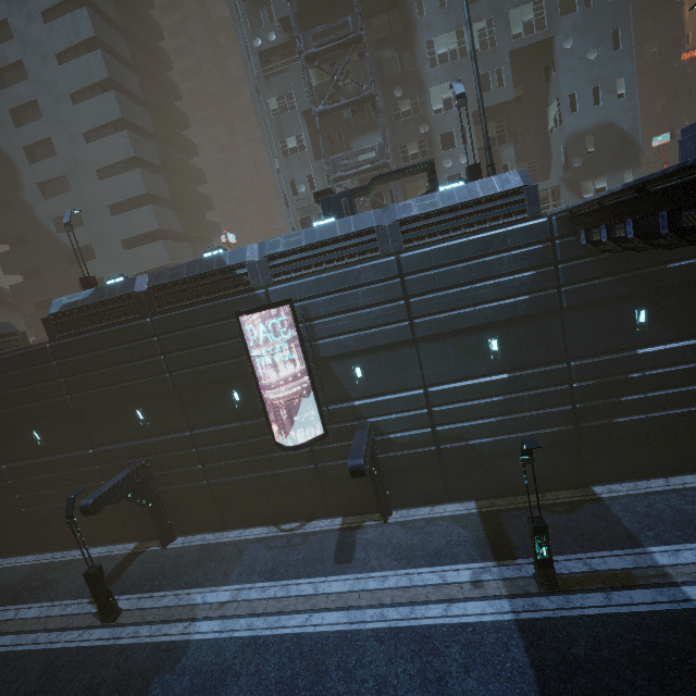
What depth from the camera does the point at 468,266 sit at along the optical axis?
14.2 metres

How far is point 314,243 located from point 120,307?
409 inches

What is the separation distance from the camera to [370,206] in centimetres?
2630

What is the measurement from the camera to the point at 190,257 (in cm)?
3409

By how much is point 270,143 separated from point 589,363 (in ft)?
97.5

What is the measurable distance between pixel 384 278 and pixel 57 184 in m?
33.9

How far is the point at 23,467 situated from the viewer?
19.7 metres

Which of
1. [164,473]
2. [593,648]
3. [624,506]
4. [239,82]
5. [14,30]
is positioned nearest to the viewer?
[593,648]

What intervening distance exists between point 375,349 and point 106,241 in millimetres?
29350

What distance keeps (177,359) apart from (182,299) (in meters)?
2.90

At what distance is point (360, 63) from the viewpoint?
80.1ft

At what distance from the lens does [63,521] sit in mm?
20422

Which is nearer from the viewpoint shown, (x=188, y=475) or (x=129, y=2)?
(x=188, y=475)

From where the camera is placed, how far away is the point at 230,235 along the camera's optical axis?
1153 inches

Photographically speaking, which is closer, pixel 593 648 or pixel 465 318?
pixel 593 648

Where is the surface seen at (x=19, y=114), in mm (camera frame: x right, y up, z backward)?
(-28640, 20308, -30297)

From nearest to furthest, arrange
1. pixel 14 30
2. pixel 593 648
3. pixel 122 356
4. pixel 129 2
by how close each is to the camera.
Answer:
pixel 593 648 < pixel 122 356 < pixel 14 30 < pixel 129 2

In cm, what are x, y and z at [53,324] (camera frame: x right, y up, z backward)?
(-1512, 120, -1789)

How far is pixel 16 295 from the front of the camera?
1319 inches

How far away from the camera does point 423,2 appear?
24344mm

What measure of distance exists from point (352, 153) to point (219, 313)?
16.2 metres

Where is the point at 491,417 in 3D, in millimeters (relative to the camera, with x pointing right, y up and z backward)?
(6447, -3113, -15688)

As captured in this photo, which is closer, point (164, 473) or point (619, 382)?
point (619, 382)
